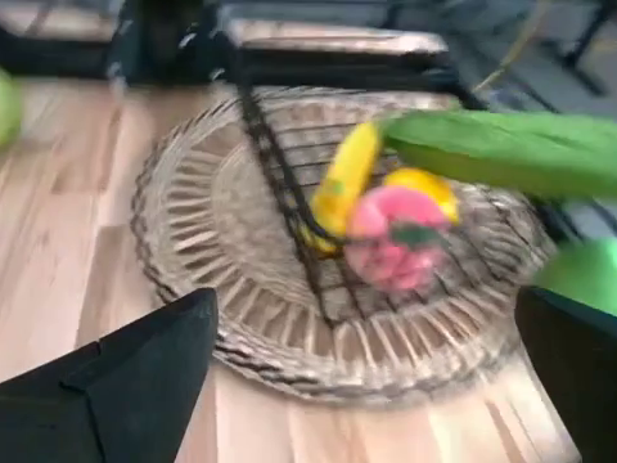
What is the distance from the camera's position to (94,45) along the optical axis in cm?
49.0

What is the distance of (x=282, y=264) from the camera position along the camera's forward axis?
0.330 m

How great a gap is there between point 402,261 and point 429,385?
0.283ft

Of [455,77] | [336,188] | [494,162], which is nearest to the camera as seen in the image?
[494,162]

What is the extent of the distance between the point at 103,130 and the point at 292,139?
0.185 m

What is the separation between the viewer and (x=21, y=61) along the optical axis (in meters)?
0.446

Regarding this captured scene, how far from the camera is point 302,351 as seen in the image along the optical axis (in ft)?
0.926

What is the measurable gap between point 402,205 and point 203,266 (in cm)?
15.5

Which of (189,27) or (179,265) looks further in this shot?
(189,27)

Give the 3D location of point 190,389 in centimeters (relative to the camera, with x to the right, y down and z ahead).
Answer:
(-2.5, 3.4, 9.2)

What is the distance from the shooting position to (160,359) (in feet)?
0.258

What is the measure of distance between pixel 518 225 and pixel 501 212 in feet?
0.064

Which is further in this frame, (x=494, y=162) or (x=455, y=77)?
(x=455, y=77)

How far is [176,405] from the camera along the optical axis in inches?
3.37

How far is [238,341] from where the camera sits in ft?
0.920

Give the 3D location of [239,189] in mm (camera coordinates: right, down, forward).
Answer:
(-61, -38, 380)

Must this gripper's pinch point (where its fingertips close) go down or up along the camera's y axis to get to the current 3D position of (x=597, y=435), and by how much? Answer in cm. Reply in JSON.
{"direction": "down", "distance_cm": 2.0}

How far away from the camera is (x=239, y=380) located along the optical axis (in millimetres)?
271

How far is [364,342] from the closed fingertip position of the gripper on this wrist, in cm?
19.4

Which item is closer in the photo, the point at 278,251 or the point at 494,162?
the point at 494,162

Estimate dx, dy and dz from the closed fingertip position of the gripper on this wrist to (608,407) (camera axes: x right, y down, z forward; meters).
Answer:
(0.038, 0.014, -0.036)

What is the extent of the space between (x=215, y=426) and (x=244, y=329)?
6.3cm

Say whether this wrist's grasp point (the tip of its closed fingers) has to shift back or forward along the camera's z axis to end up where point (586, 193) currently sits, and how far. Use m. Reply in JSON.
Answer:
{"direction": "forward", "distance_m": 0.103}

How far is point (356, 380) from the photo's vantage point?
27.2 centimetres

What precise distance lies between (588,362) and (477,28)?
3.374 m

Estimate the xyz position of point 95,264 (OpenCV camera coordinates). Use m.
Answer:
(-0.157, 0.024, 0.318)

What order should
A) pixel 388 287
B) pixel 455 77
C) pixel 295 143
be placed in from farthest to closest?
pixel 455 77 → pixel 295 143 → pixel 388 287
